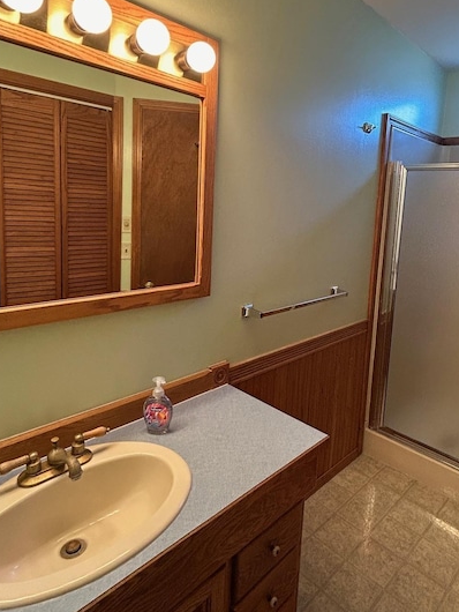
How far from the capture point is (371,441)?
254 cm

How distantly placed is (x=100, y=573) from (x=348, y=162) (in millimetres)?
1823

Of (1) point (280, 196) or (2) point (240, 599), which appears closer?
(2) point (240, 599)

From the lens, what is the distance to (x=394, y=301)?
2.37 metres

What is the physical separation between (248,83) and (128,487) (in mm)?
1374

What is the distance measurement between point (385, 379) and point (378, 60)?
1.88 metres

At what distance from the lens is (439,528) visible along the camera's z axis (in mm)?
2013

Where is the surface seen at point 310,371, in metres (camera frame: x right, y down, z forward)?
(0.43, 0.31, 2.04)

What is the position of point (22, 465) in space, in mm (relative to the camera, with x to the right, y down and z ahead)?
(-516, 393, 1159)

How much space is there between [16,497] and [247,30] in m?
1.56

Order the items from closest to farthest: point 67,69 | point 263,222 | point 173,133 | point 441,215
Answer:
point 67,69, point 173,133, point 263,222, point 441,215

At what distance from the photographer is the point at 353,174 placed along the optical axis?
1.95 m

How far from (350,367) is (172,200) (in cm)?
153

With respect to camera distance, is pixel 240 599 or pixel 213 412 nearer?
pixel 240 599

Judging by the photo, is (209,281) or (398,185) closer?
(209,281)

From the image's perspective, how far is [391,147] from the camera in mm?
2112

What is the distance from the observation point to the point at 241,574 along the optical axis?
44.9 inches

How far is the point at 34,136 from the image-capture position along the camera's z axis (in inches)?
40.4

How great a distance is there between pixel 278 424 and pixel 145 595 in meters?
0.57

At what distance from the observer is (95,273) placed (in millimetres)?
1207

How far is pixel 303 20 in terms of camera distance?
4.87ft

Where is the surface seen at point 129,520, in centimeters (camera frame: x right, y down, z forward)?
(-25, 55, 117)

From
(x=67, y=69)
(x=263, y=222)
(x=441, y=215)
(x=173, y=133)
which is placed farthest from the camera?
(x=441, y=215)
